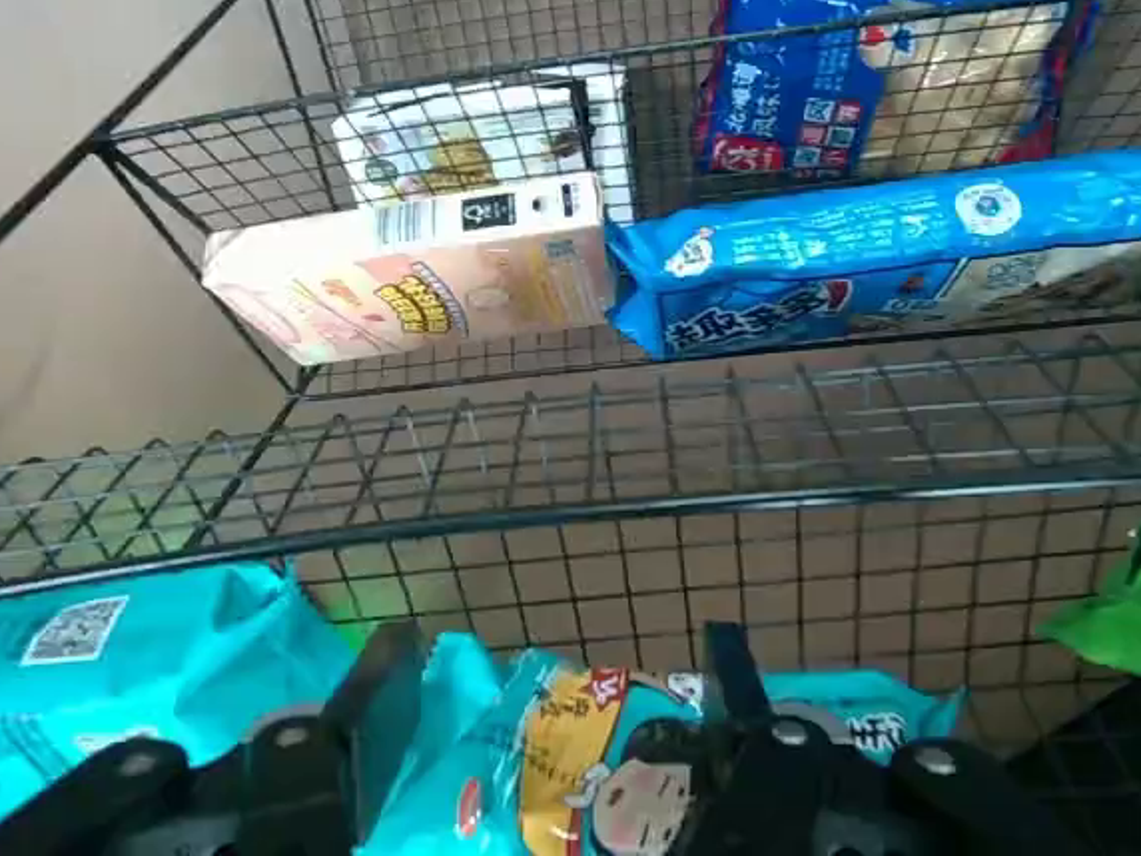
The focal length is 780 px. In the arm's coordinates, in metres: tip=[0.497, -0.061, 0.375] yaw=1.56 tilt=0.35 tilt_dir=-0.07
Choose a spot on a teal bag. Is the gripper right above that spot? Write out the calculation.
Teal bag: pixel (180, 657)
Spot straight below the gripper: (564, 651)
Gap right in the picture ≈ -0.083 m
Gap up in the picture ≈ -0.008 m
Picture right, in the arm's axes = (cos(yaw), sin(yaw)) = (cos(1.56), sin(1.56)) = (0.011, 1.000)
Picture up, in the arm's axes = (-sin(yaw), cos(yaw)) = (-1.000, 0.011)
Move = gap right × picture right + gap up × picture up = -0.083 × (0.011, 1.000) + (-0.008) × (-1.000, 0.011) = (0.007, -0.083) m
New position = tip + move = (0.497, -0.061) + (0.007, -0.083) = (0.504, -0.144) m
Distance to move = √(0.007² + (-0.083)²) = 0.083 m
Lined up (within 0.02 m)? 0.083 ≥ 0.02, so no
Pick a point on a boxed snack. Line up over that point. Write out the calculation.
Boxed snack: pixel (491, 262)
Spot straight below the gripper: (564, 651)
Gap right in the picture ≈ -0.040 m
Gap up in the picture ≈ 0.026 m
Picture right, in the arm's axes = (cos(yaw), sin(yaw)) = (cos(1.56), sin(1.56)) = (0.011, 1.000)
Picture up, in the arm's axes = (-sin(yaw), cos(yaw)) = (-1.000, 0.011)
Move = gap right × picture right + gap up × picture up = -0.040 × (0.011, 1.000) + 0.026 × (-1.000, 0.011) = (-0.026, -0.040) m
New position = tip + move = (0.497, -0.061) + (-0.026, -0.040) = (0.471, -0.101) m
Distance to move = √((-0.026)² + (-0.040)²) = 0.048 m
Lined up to begin with (within 0.02 m)? 0.048 ≥ 0.02, so no
